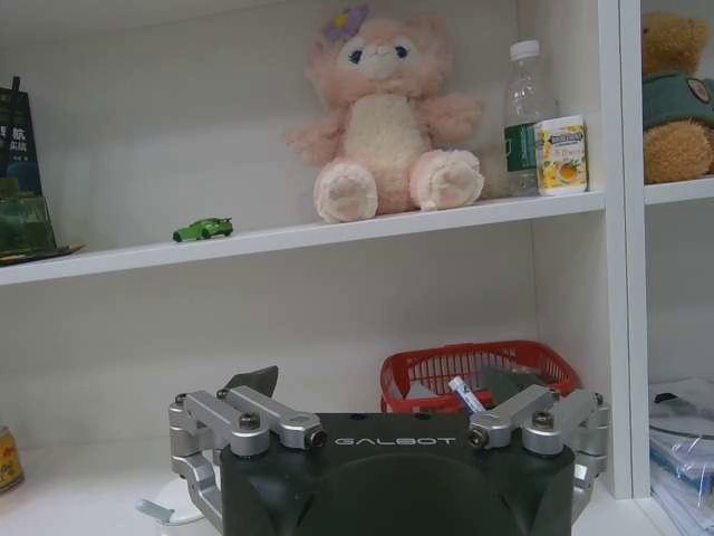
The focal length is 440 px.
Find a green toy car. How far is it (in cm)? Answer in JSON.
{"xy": [203, 229], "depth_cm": 52.8}
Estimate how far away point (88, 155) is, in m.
0.703
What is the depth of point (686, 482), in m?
0.478
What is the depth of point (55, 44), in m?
0.672
